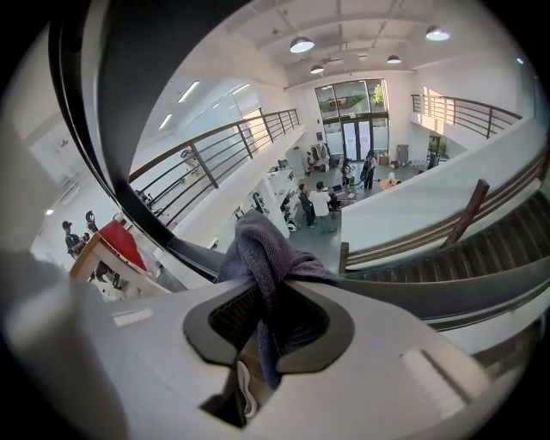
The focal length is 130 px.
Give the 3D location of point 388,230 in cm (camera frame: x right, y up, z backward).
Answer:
(171.0, -19.0, -155.7)

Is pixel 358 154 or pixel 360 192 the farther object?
pixel 358 154

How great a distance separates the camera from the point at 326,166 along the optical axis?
6.687 meters

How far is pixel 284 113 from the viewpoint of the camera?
4.570m

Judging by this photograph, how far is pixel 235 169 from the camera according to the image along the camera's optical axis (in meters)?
2.426

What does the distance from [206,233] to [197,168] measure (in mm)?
972

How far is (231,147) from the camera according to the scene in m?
2.178

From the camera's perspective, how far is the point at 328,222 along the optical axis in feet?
11.430

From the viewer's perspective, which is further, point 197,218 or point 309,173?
point 309,173

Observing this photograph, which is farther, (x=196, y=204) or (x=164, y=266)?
(x=196, y=204)

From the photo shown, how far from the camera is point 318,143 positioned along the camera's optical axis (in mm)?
6265

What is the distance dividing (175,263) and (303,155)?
301.28 inches

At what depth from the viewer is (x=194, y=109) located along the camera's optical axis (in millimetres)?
3924

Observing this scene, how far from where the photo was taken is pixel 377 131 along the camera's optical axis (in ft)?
15.792

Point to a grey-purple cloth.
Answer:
(258, 248)

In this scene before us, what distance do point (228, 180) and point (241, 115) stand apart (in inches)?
141.37

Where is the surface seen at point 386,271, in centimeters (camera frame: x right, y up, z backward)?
(216.3, -103.6, -190.8)

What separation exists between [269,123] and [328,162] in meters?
4.388
